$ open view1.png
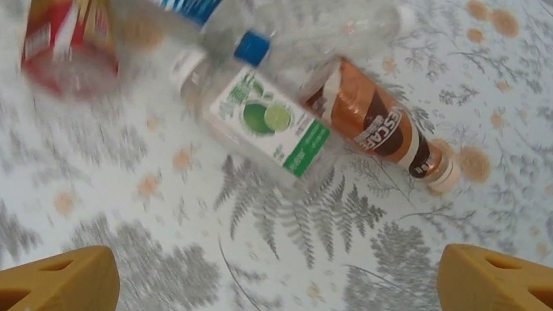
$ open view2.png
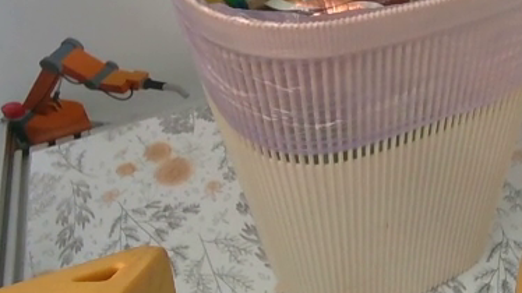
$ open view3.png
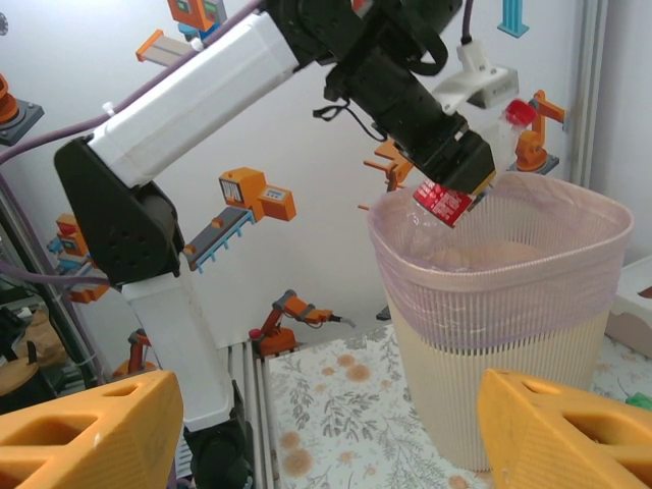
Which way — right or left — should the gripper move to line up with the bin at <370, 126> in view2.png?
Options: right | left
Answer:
right
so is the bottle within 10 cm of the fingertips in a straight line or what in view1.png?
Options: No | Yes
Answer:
No
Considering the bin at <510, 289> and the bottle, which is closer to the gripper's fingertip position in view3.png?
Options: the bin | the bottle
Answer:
the bin
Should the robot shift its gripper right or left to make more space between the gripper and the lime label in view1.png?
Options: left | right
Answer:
right
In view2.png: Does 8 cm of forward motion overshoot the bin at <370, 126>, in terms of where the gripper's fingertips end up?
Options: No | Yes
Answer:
No
